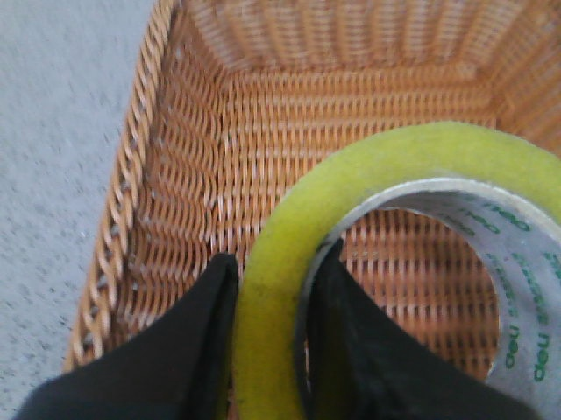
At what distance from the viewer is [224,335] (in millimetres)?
97

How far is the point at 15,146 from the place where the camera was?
29.4 centimetres

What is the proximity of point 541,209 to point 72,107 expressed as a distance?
0.30 meters

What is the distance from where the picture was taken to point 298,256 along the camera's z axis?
110mm

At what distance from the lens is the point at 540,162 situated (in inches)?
4.34

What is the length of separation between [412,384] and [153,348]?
0.135 feet

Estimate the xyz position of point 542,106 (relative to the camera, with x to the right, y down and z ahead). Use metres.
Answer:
(0.143, -0.046, 0.237)

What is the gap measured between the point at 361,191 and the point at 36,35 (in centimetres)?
34.0

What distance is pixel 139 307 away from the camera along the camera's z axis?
19.3 cm

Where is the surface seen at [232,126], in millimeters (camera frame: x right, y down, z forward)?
(-32, -42, 280)

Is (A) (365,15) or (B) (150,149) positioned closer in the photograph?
(B) (150,149)

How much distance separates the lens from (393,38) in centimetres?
28.2

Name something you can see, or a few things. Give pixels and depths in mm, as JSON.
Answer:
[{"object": "white green-lettered core", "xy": [517, 263], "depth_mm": 139}]

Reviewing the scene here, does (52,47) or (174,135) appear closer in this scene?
(174,135)

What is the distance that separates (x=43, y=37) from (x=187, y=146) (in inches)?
7.49

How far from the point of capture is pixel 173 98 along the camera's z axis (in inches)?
9.65

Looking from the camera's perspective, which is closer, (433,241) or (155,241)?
(155,241)

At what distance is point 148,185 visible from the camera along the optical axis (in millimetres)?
212
